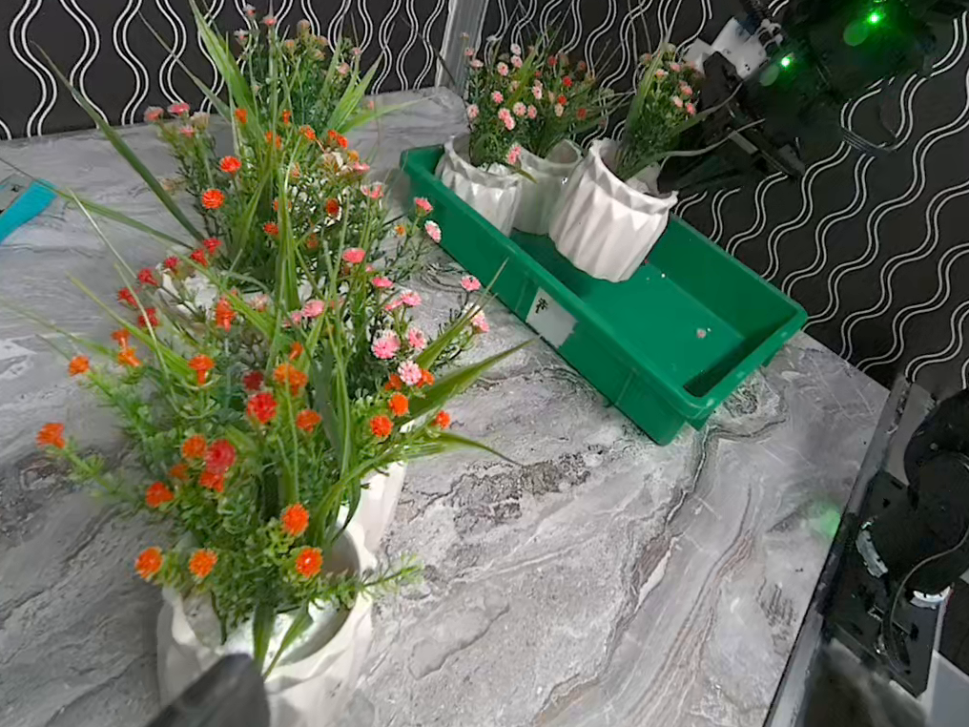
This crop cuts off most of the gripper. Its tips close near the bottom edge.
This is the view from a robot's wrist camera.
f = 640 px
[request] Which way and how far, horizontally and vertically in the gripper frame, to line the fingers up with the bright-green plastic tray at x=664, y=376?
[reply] 10.0 centimetres right and 17.1 centimetres down
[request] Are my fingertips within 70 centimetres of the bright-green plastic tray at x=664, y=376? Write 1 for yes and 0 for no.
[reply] 1
